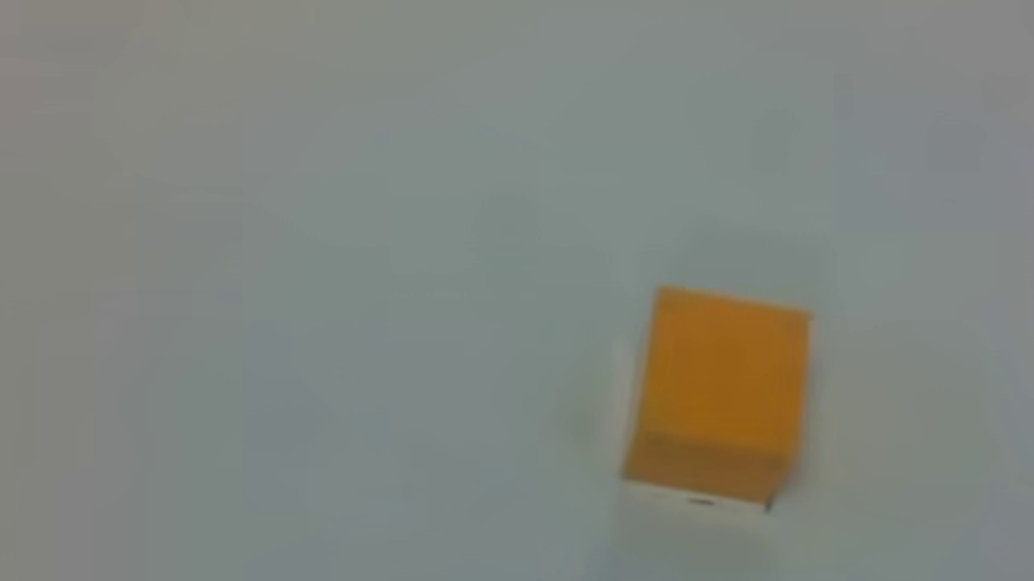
Q1. How wide does the hand have to open to take the orange cube? Round it.
A1. 4 cm.

